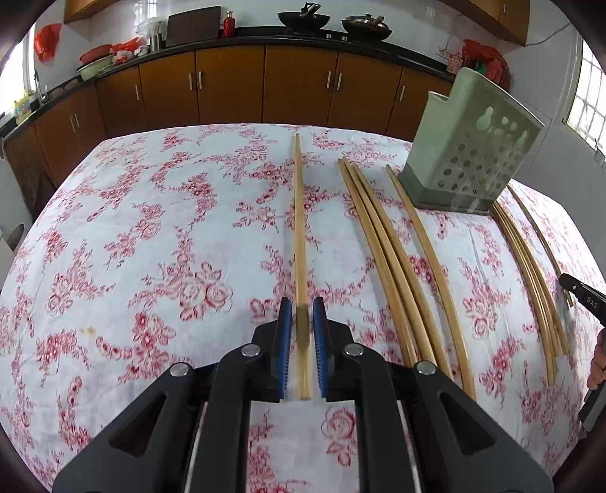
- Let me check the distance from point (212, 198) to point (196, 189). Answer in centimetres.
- About 2.3cm.
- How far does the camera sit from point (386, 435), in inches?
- Around 1.5in.
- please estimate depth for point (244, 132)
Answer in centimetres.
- About 25.6cm.
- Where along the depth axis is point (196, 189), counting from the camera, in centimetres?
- Around 18.8cm.
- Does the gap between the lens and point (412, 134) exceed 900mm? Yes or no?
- Yes
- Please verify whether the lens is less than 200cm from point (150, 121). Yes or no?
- Yes
